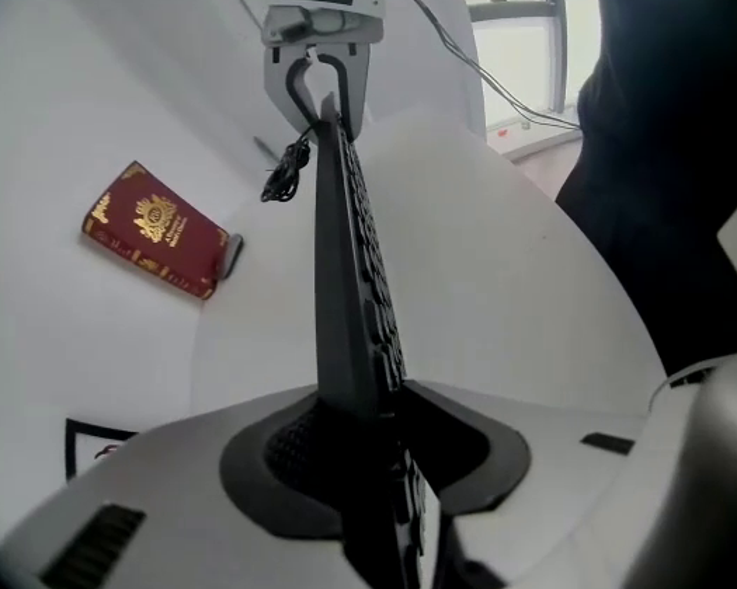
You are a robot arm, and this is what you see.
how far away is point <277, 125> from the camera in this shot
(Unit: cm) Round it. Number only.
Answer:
77
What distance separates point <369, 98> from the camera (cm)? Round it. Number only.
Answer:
71
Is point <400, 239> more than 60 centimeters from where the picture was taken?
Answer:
no
